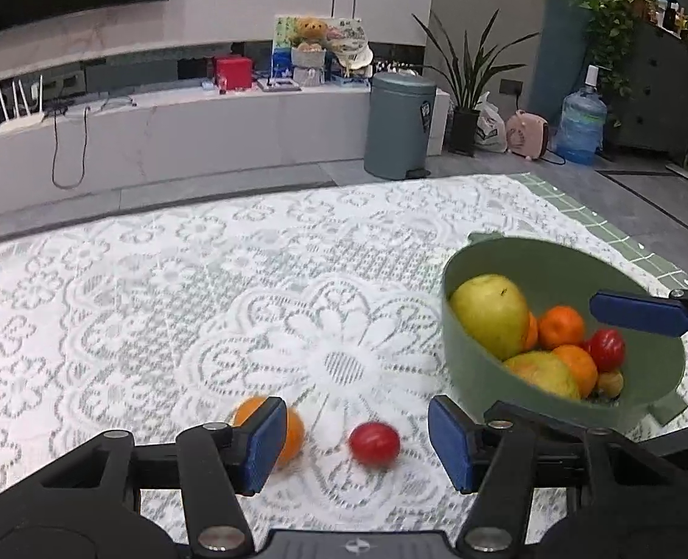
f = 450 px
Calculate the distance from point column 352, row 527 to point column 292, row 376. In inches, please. 5.0
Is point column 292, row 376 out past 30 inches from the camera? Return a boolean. false
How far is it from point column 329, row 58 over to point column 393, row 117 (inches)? 18.0
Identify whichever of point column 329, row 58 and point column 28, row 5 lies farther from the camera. point column 329, row 58
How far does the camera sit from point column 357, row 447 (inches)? 10.5
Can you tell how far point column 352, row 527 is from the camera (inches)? 9.4
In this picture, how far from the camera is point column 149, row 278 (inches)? 16.8
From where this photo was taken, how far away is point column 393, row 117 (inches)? 64.3
